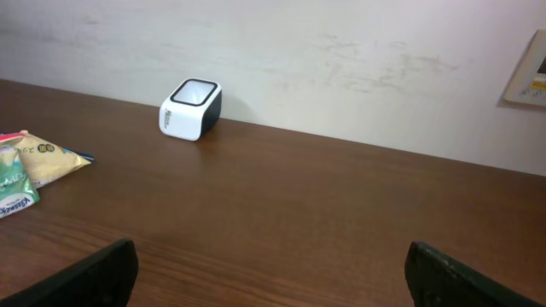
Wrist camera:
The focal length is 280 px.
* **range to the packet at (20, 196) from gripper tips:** 37.7 cm.
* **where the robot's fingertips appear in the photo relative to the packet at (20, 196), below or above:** Below.
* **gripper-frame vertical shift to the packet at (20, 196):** Down: 11.2 cm.
